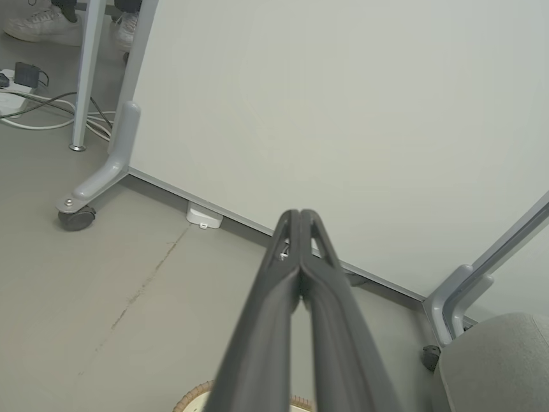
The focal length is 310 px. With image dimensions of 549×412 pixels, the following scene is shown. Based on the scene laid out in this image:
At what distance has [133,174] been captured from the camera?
82.1 centimetres

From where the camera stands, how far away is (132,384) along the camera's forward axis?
0.518m

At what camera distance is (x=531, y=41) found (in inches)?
20.61

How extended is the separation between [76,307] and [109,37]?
177.1 centimetres

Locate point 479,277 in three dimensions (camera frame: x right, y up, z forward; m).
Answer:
(0.584, -0.204, 0.827)

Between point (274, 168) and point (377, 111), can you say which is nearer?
point (377, 111)

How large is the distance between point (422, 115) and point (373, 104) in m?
0.108

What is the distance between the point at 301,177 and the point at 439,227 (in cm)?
38.2

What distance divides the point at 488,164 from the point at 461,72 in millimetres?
227

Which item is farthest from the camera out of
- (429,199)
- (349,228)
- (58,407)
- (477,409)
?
(349,228)

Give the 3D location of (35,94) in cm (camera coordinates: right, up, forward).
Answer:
(-75.2, 35.2, 102.7)

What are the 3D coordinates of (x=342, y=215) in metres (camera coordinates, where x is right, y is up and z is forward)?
(0.176, -0.026, 0.793)

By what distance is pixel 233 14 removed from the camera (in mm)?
599

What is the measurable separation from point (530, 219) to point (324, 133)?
22.39 inches

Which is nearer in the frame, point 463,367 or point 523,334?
point 523,334

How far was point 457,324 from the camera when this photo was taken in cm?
86.8

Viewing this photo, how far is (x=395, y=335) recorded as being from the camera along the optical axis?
33.04 inches

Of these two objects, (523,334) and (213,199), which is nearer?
(523,334)

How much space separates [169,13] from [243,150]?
12.16 inches

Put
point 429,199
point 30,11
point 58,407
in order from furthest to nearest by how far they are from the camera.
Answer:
point 30,11
point 429,199
point 58,407

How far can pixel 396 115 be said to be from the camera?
2.101 ft

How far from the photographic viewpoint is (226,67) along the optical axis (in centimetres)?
65.2

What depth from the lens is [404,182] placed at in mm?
718
